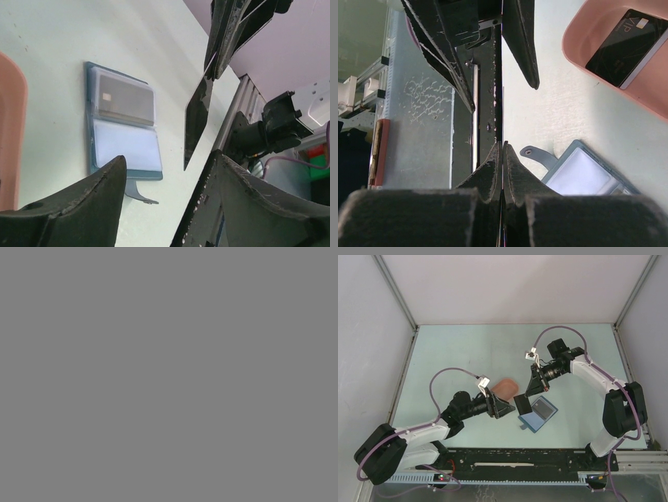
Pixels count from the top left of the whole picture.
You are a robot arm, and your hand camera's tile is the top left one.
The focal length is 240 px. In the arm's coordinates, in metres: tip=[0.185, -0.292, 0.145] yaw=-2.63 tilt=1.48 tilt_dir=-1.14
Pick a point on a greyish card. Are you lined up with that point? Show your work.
Greyish card: pixel (126, 100)
Where the gripper would land if lowered straight down: (78, 204)
Error right in the image ≈ 0.026 m
Error up in the image ≈ 0.138 m
Image right, in the arm's axes = (cos(yaw), sin(yaw)) = (cos(-2.63), sin(-2.63)) = (-0.872, -0.490)
Image up, in the arm's axes = (-sin(yaw), cos(yaw)) = (0.490, -0.872)
Move = error right * image right + error up * image up = 0.026 * (-0.872, -0.490) + 0.138 * (0.490, -0.872) = (0.045, -0.133) m
New position = tip + move = (0.185, -0.292) + (0.045, -0.133) = (0.230, -0.425) m
Distance to move = sqrt(0.045^2 + (-0.133)^2) = 0.140 m
Lined up (within 0.02 m)? 0.140 >= 0.02, so no
